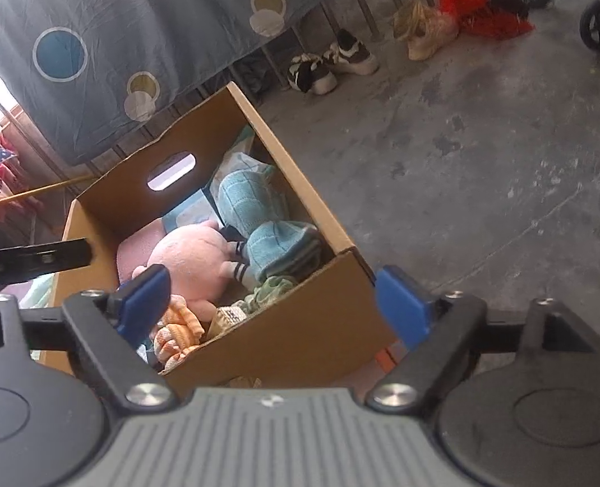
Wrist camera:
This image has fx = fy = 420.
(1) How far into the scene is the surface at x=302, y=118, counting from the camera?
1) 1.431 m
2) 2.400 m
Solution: 1)
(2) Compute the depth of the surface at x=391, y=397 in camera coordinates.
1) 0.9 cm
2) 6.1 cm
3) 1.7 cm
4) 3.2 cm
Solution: 2)
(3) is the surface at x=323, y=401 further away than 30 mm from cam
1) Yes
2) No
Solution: 1)
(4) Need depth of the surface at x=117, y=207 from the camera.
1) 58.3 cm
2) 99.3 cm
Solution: 1)
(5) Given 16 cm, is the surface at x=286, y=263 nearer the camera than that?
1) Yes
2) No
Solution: 2)
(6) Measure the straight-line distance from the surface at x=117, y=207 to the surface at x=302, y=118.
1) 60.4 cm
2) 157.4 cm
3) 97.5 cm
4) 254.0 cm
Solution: 3)
